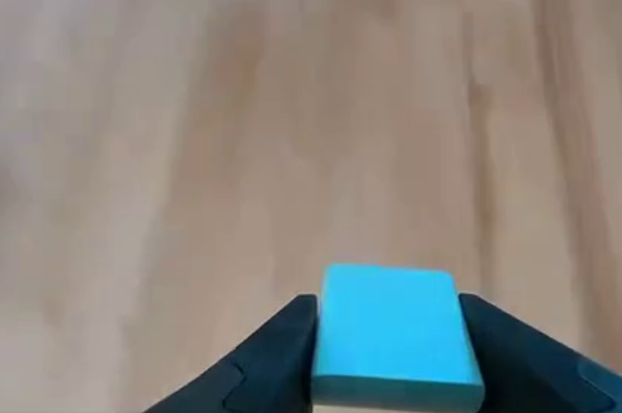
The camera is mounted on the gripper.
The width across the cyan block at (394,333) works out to 2.8 centimetres.
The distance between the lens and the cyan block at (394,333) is 9.1 centimetres.
